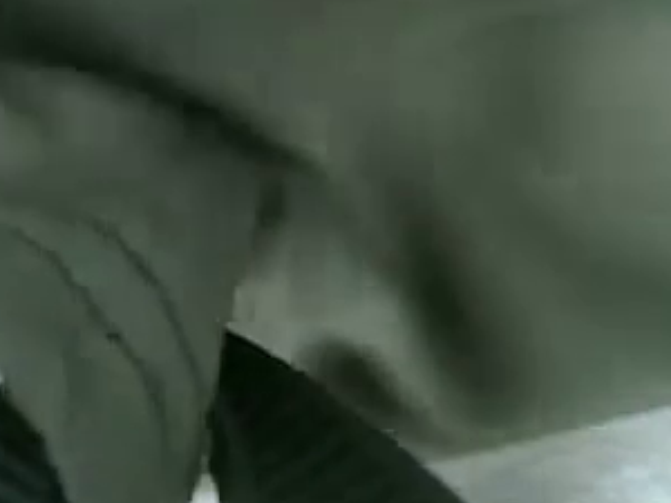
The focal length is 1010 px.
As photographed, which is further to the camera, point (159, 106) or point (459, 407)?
point (459, 407)

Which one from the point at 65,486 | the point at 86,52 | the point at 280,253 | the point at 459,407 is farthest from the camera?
the point at 459,407

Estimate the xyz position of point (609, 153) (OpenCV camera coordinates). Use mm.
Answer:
(42, -15, 162)

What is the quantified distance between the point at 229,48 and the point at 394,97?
26 millimetres

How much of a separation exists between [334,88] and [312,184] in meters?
0.017

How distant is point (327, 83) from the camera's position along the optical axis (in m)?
0.149

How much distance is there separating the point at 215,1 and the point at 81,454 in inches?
2.56

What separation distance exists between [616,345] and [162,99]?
9.0cm

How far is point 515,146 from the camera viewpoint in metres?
0.159

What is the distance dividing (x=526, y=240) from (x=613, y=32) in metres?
0.037

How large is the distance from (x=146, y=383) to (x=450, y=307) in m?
0.067

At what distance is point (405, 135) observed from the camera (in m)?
0.156

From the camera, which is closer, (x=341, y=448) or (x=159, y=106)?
(x=341, y=448)

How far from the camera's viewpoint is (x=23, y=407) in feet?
0.360

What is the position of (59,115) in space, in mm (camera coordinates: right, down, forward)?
(-39, -19, 138)

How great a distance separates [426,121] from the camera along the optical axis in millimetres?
155

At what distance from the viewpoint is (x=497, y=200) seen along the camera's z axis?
0.164m

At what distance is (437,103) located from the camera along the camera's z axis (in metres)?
0.153

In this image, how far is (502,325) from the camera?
17.6 centimetres

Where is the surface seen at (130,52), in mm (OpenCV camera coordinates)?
(-29, -28, 140)

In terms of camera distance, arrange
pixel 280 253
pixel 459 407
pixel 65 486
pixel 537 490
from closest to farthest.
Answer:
pixel 65 486 → pixel 280 253 → pixel 459 407 → pixel 537 490

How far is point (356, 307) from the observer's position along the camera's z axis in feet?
0.558
